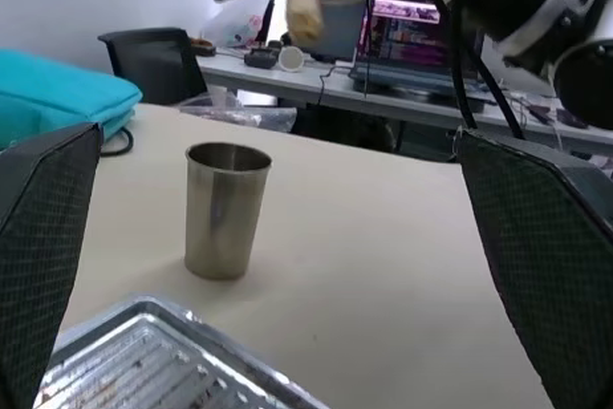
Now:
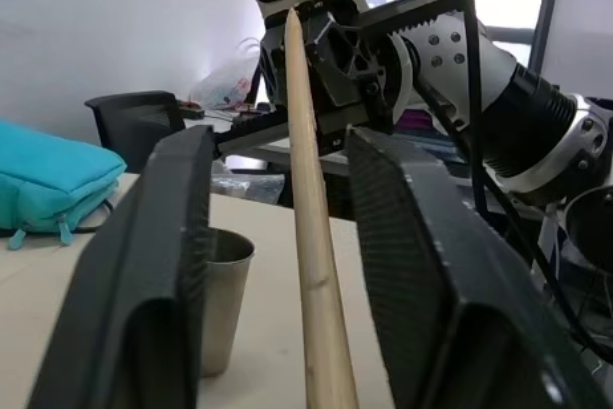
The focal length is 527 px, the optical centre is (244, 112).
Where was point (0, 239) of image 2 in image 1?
hidden
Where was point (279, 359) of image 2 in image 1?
[294, 265]
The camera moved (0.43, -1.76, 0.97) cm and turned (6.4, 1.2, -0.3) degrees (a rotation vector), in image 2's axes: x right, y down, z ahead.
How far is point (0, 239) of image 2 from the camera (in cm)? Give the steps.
Match in image 1: hidden, so can't triangulate
Depth ≈ 53.6 cm
